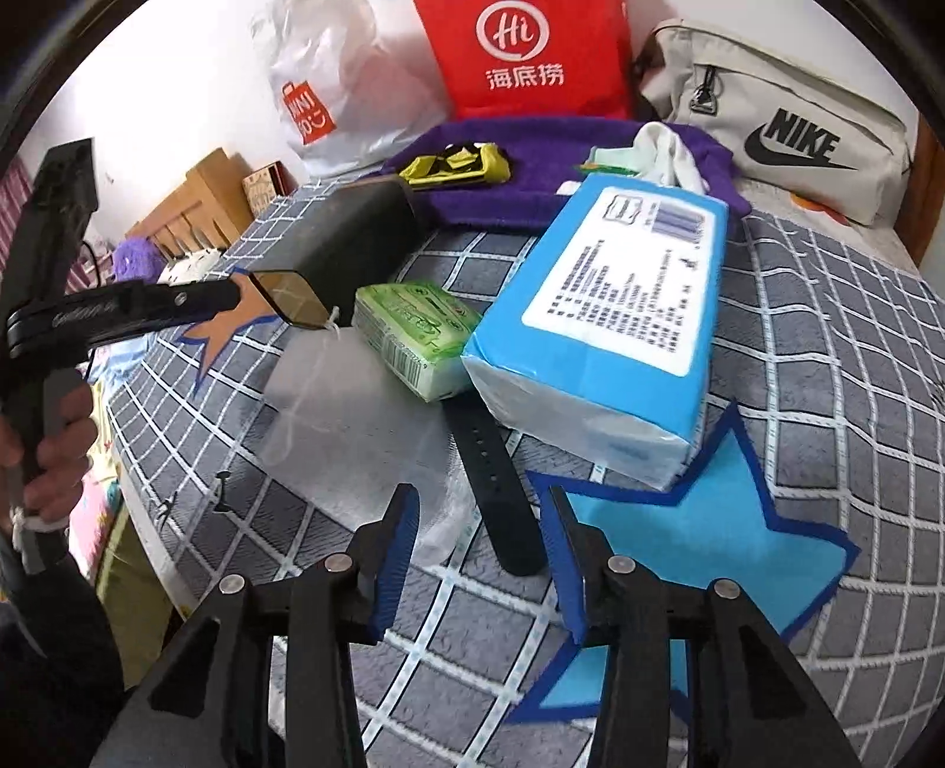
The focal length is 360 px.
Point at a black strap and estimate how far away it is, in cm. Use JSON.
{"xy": [513, 529], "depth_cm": 14.2}
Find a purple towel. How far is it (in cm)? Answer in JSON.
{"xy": [543, 147], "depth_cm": 33.0}
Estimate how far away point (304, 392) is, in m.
0.174
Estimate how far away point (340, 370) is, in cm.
17.3
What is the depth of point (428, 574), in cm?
14.5
